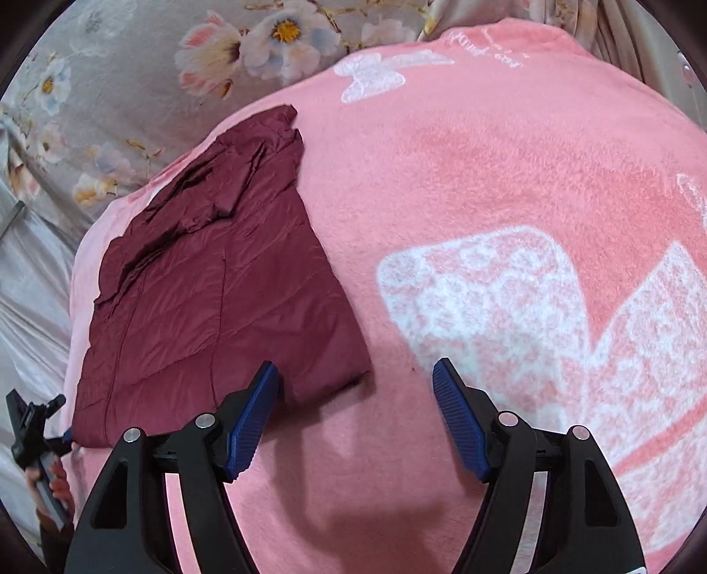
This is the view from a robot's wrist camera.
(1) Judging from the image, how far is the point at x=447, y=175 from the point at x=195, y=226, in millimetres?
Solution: 271 mm.
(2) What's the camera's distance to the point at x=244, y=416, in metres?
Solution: 0.078 m.
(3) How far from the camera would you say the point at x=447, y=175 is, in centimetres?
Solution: 18.4 cm.
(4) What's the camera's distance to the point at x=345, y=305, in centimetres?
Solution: 13.8 cm.
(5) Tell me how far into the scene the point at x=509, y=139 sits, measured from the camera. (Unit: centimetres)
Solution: 17.8 cm.
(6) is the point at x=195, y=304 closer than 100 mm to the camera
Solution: No.
